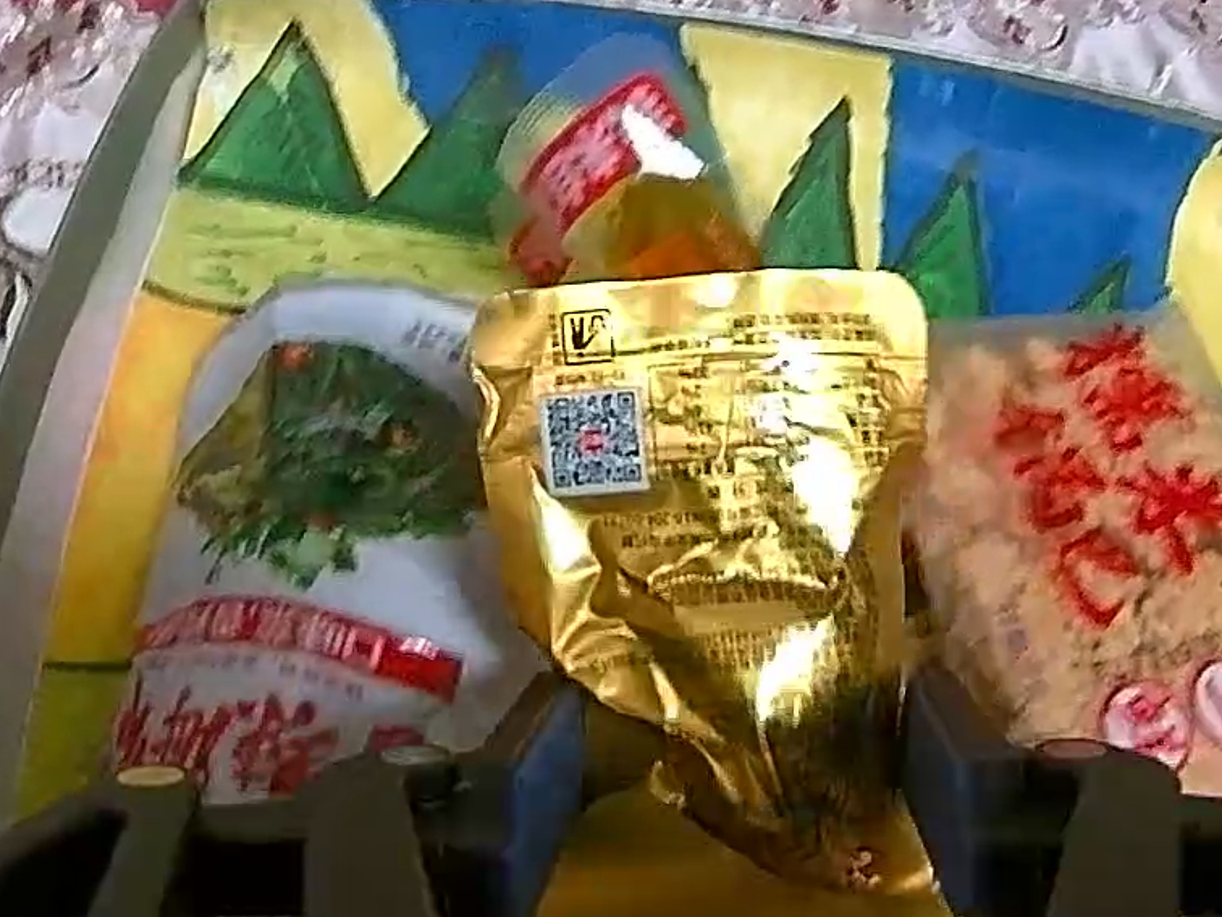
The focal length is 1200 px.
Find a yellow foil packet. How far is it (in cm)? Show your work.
Location: (702, 453)
Endpoints: (698, 277), (700, 822)
Size in the image = sqrt((700 - 698)^2 + (822 - 277)^2) = 545 px
Real size: about 6.8 cm
Depth = focal length * real size / size in the image = 1200 * 6.8 / 545 = 15.0 cm
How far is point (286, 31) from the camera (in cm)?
26.1
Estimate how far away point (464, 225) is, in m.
0.26
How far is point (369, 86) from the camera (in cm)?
26.6
